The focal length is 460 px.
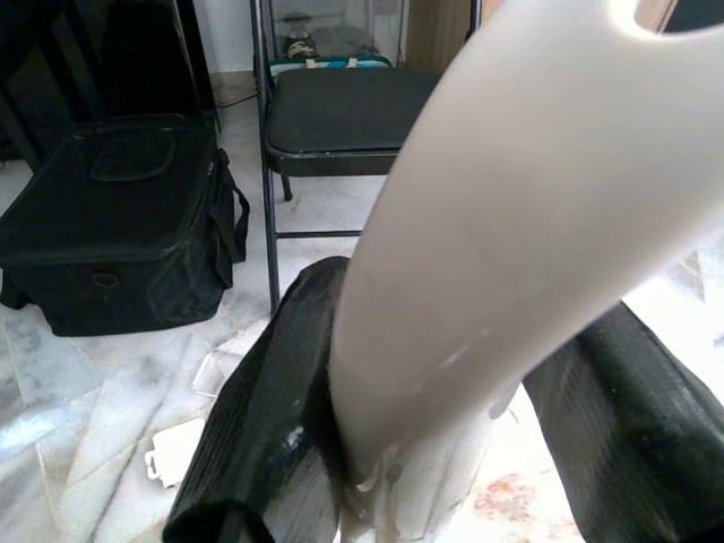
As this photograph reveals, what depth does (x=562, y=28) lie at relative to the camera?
6.0 centimetres

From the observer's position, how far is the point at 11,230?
2.585 ft

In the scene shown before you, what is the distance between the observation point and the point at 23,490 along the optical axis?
722mm

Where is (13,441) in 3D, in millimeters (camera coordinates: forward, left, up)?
(768, 602, -298)

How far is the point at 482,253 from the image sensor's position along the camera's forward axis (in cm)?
6.4

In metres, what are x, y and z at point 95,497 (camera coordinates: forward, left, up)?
(0.720, 0.433, -0.369)

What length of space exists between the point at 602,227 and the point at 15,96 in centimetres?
115.9

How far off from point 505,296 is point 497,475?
2.725ft

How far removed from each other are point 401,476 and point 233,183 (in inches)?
42.21

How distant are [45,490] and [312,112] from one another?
0.758 m

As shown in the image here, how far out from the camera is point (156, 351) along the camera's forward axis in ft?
2.947

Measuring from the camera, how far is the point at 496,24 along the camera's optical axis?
67 millimetres

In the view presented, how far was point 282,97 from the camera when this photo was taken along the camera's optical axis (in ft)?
2.686

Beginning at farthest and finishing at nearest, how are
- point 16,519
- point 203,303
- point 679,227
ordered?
1. point 203,303
2. point 16,519
3. point 679,227

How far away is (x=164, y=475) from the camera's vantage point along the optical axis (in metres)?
0.731

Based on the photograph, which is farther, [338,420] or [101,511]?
[101,511]

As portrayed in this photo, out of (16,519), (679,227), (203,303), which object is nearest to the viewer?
(679,227)

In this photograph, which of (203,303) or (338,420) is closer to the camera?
(338,420)

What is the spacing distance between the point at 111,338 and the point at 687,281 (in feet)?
4.386

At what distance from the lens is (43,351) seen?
882 millimetres

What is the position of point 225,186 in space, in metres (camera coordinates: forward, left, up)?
(0.998, 0.309, 0.177)

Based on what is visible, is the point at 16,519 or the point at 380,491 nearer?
the point at 380,491

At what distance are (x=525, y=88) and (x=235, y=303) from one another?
38.64 inches
